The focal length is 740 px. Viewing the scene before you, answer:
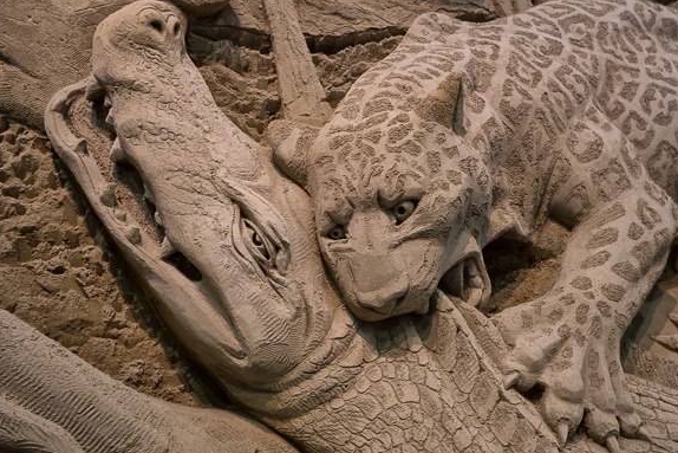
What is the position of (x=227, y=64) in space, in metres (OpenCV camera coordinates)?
(-0.30, -0.43, 1.98)

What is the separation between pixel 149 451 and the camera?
136cm

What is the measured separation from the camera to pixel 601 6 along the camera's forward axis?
7.21 ft

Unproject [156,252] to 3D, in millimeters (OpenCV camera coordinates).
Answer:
(-384, 55, 1553)

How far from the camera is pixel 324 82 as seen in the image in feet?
6.88

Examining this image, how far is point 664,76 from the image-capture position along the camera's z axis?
211 centimetres

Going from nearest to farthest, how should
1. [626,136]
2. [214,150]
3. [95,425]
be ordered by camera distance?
[95,425]
[214,150]
[626,136]

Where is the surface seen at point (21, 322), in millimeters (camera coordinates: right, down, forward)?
(-596, 180, 1388)

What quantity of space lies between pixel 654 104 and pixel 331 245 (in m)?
1.10

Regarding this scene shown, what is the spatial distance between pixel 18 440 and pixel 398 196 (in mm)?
831

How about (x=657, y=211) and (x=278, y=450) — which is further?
(x=657, y=211)

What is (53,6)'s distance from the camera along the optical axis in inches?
69.5

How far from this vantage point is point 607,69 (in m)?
2.06

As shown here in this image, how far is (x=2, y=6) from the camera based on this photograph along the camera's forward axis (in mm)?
1717

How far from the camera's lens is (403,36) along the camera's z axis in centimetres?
229

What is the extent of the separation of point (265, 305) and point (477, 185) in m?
0.53

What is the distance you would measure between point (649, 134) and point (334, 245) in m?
1.04

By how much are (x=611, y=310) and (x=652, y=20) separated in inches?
40.4

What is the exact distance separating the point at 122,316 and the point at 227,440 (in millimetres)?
368

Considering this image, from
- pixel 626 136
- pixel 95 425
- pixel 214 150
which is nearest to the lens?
pixel 95 425

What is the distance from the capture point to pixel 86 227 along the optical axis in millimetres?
1645

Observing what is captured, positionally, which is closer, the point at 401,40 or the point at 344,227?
the point at 344,227

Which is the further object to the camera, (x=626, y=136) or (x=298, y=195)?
(x=626, y=136)
